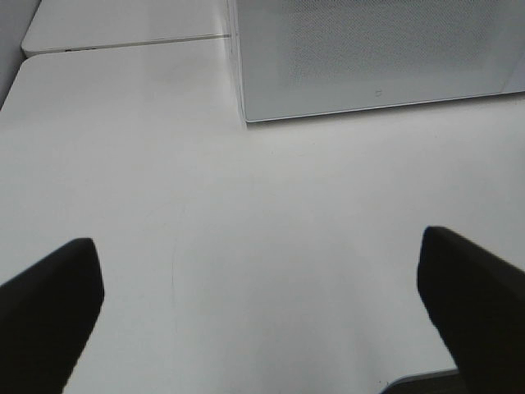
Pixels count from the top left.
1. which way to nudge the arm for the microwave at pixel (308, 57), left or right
Right
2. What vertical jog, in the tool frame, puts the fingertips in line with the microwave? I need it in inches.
Up by 1.5 in
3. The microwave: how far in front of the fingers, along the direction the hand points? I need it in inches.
15.2 in
